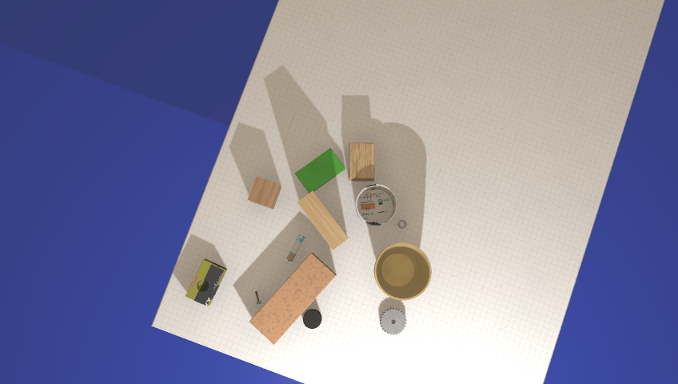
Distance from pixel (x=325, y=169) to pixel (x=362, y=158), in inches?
2.5
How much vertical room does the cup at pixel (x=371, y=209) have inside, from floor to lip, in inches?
1.6
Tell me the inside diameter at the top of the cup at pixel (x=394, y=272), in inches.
3.1
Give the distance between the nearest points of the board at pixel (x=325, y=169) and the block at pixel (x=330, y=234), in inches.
0.3
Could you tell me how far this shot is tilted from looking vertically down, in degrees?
6
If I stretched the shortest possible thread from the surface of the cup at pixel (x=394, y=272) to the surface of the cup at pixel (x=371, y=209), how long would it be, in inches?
1.4
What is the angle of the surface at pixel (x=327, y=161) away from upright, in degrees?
88
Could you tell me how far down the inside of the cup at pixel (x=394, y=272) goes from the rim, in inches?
3.0
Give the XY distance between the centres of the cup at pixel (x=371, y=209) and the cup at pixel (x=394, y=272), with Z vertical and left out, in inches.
4.2
